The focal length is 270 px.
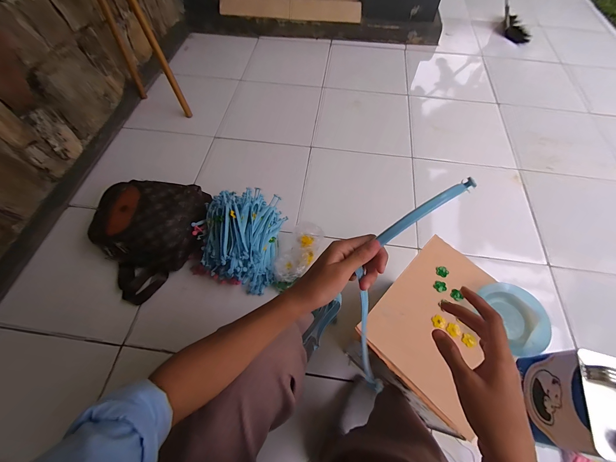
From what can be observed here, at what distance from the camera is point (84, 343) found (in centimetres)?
82.3

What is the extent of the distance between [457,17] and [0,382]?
2.355 meters

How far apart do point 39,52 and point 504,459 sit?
128.0 cm

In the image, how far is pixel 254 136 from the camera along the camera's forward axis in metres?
1.107

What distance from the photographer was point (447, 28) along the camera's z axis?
1512 mm

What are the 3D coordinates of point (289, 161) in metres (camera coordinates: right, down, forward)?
(-0.068, -0.256, 1.002)

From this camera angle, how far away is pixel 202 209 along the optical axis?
837 millimetres

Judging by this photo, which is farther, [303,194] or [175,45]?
[175,45]

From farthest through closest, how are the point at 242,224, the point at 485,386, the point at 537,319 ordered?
the point at 242,224 → the point at 537,319 → the point at 485,386

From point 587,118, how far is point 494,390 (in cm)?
138.0

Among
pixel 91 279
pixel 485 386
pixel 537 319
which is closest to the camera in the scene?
pixel 485 386

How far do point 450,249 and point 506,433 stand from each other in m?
0.424

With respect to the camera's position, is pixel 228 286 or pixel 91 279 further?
pixel 91 279

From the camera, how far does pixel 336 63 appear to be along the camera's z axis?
130.2 cm

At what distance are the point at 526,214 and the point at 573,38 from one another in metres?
1.291

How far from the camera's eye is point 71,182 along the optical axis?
0.888 meters

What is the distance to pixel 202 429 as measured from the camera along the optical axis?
1.084 feet

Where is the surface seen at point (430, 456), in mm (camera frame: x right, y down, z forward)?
(144, 263, 314)

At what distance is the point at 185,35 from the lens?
137.2 centimetres

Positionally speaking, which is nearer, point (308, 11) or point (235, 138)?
point (235, 138)

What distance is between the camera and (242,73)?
4.244ft

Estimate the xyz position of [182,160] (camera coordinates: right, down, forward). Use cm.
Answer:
(-44.8, -25.2, 96.9)

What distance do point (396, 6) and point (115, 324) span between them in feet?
5.898
